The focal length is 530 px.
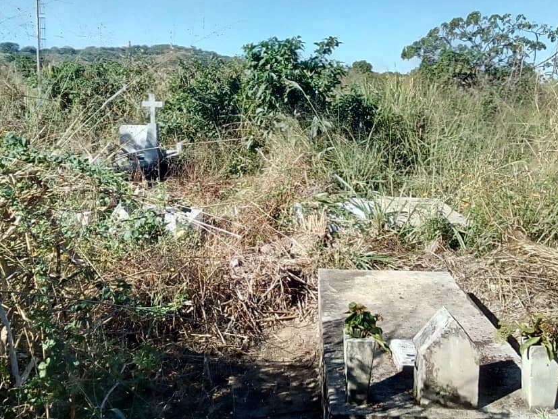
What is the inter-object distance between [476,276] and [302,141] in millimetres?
2769

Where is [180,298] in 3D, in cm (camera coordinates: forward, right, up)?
(302, -56, -50)

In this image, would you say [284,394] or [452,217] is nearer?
[284,394]

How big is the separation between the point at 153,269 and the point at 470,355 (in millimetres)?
2210

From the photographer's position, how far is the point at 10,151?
196 cm

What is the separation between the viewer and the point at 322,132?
22.3ft

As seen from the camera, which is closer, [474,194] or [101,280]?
[101,280]

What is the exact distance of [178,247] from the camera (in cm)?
405

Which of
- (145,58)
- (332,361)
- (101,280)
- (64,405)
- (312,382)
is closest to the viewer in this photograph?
(64,405)

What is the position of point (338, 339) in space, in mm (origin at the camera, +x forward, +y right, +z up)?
(3032, 337, -733)

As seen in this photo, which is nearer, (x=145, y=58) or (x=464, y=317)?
(x=464, y=317)

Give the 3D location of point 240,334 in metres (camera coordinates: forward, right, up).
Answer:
(3.92, -0.28, -0.91)

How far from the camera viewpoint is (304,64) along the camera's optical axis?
23.8 ft

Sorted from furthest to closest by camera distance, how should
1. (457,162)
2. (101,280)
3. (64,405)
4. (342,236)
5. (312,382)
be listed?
(457,162) > (342,236) > (312,382) > (101,280) > (64,405)

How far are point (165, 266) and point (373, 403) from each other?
6.31ft

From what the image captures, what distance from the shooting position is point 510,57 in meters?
9.47

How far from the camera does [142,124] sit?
844cm

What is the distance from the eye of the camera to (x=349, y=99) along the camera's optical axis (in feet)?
24.0

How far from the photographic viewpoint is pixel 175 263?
387cm

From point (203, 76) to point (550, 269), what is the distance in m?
6.91

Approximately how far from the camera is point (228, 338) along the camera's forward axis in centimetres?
383

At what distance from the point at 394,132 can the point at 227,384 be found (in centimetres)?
482

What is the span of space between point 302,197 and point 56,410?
12.6ft
